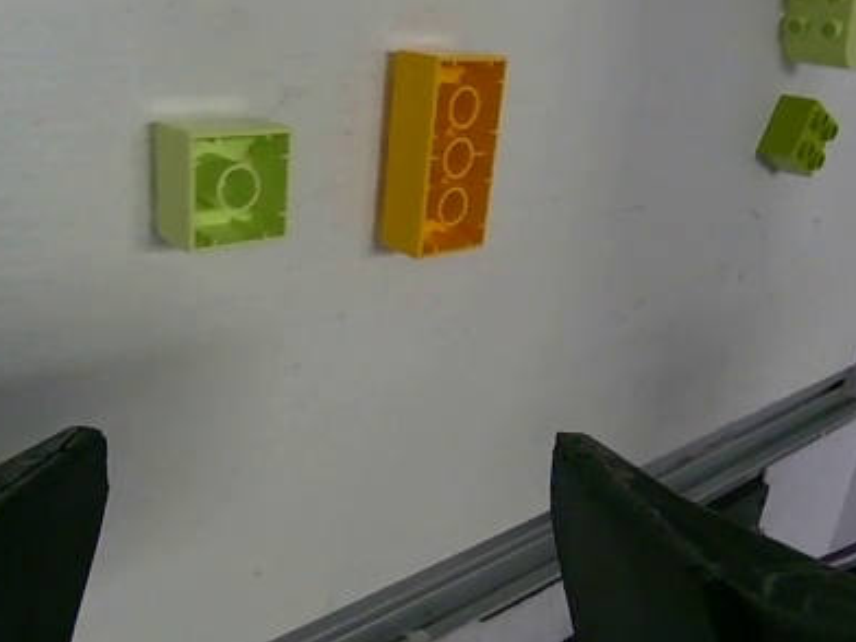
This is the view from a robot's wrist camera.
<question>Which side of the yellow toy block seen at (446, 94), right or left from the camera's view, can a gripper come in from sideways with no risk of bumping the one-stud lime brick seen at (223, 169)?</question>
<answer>Right.</answer>
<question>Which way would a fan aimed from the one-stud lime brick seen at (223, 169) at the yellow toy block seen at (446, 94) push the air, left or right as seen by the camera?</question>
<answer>Right.</answer>
